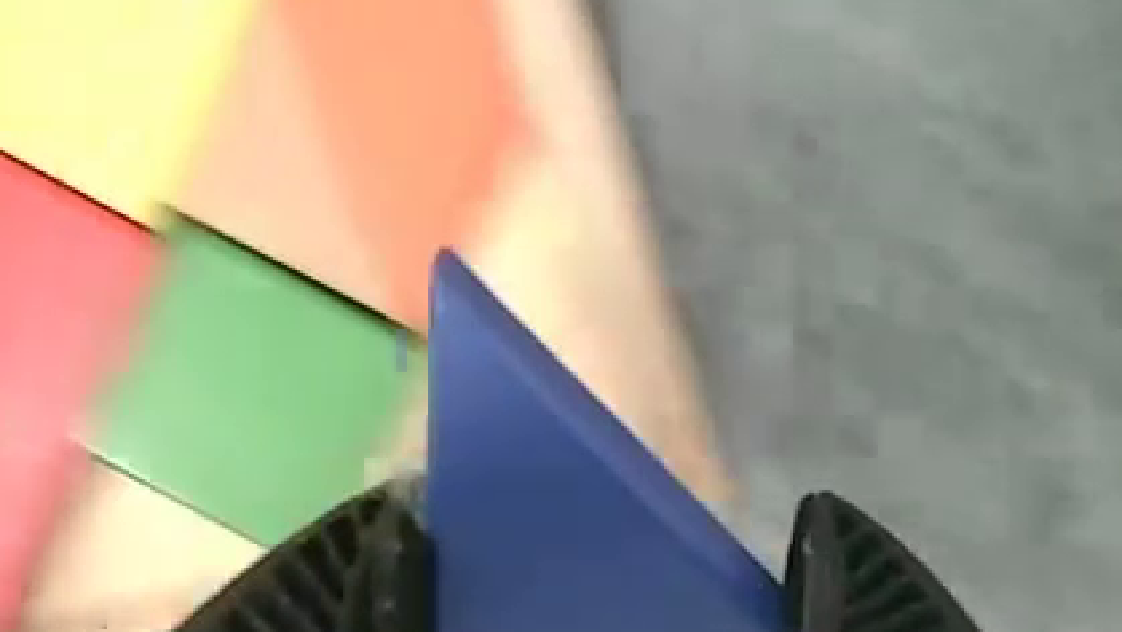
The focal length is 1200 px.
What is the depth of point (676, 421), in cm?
16.8
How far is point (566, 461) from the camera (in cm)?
11.7
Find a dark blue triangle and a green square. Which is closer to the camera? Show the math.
Dark blue triangle: pixel (550, 558), depth ≈ 12.1 cm
Green square: pixel (255, 397), depth ≈ 16.5 cm
Compare the depths: 12.1 < 16.5
Closer to the camera: dark blue triangle
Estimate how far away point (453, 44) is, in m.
0.158
